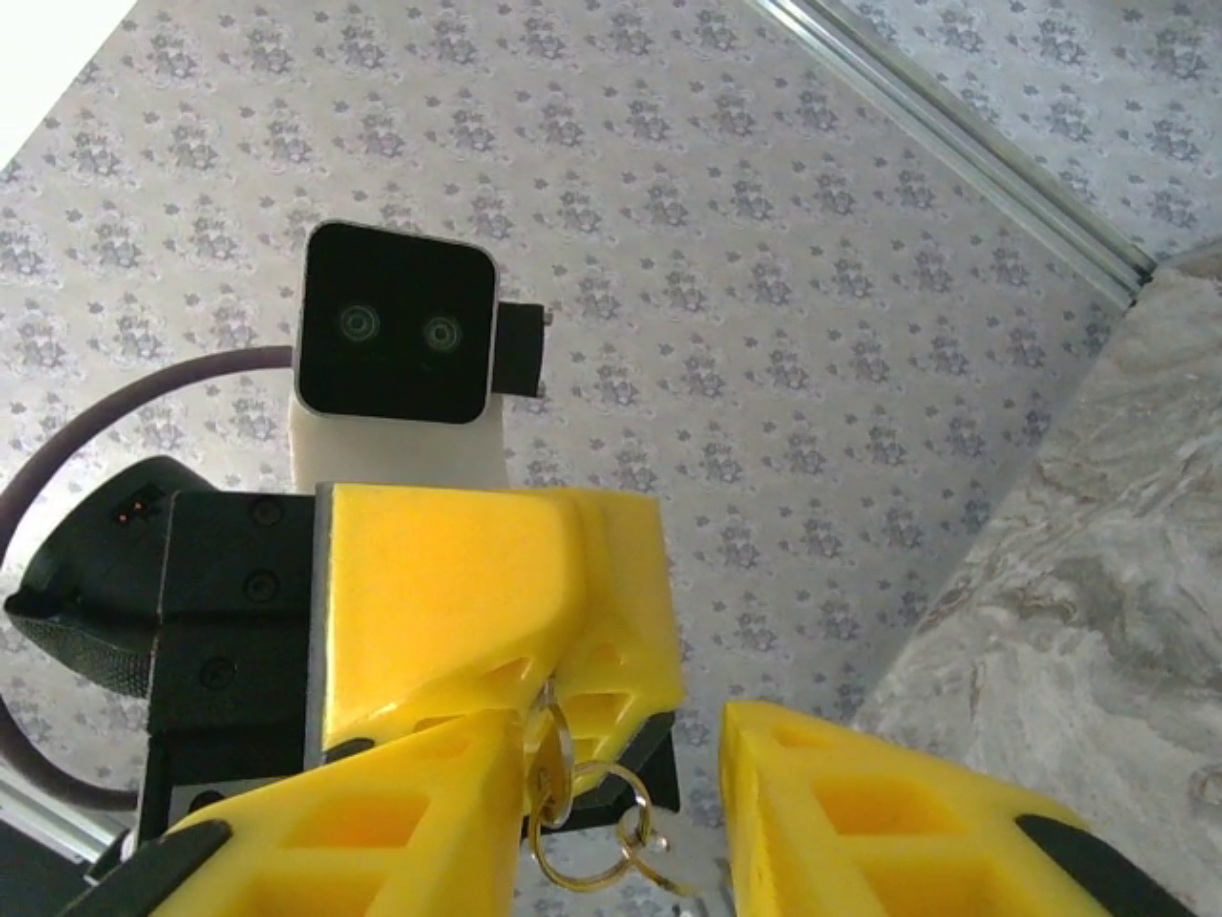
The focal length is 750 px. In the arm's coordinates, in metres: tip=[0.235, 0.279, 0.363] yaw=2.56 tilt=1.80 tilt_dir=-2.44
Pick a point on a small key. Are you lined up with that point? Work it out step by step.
Small key: pixel (554, 755)
Going straight down, the gripper lands at: (622, 741)
Error right in the picture ≈ -0.011 m
Error up in the picture ≈ 0.012 m
Picture right, in the arm's axes = (cos(yaw), sin(yaw)) = (cos(2.56), sin(2.56)) = (-0.836, 0.549)
Picture up, in the arm's axes = (-sin(yaw), cos(yaw)) = (-0.549, -0.836)
Move = error right * picture right + error up * picture up = -0.011 * (-0.836, 0.549) + 0.012 * (-0.549, -0.836) = (0.003, -0.016) m
Target = tip + move = (0.235, 0.279) + (0.003, -0.016) = (0.238, 0.263) m
Distance to move = sqrt(0.003^2 + (-0.016)^2) = 0.016 m
Lined up (within 0.02 m)? 0.016 < 0.02, so yes
